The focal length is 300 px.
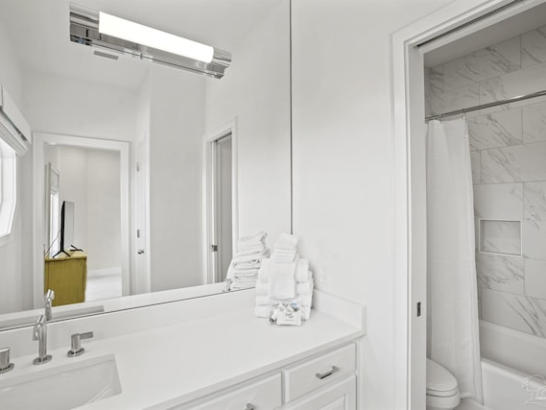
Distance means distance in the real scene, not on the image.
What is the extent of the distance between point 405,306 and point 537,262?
1.63 m

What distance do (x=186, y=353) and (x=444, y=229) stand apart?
1643 mm

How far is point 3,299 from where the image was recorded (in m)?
1.07

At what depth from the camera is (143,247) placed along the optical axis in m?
1.36

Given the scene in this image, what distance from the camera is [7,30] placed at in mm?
1077

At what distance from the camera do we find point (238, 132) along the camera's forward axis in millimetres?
1668

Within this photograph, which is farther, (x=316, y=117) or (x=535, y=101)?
(x=535, y=101)

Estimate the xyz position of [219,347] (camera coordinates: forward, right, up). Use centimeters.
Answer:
(116, -21, -55)

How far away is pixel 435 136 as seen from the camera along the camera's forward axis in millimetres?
1902

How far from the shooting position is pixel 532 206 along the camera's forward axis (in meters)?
2.15

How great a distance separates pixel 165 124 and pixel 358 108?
0.90m

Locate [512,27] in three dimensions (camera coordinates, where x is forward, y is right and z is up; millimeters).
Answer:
(2116, 1689, 1251)

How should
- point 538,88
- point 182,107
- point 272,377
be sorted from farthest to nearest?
point 538,88, point 182,107, point 272,377

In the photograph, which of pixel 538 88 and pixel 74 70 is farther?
pixel 538 88

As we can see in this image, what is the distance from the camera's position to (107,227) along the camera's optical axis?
1.27 meters

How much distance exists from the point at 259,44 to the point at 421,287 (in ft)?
4.98

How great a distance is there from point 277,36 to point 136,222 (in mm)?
1322

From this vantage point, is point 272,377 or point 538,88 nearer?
point 272,377

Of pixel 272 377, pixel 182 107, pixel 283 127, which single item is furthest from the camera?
pixel 283 127

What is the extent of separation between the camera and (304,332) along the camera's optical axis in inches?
51.2

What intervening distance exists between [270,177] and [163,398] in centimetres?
122

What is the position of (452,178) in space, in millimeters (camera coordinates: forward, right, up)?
(1854, 1108, 166)

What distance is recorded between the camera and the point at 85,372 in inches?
41.2
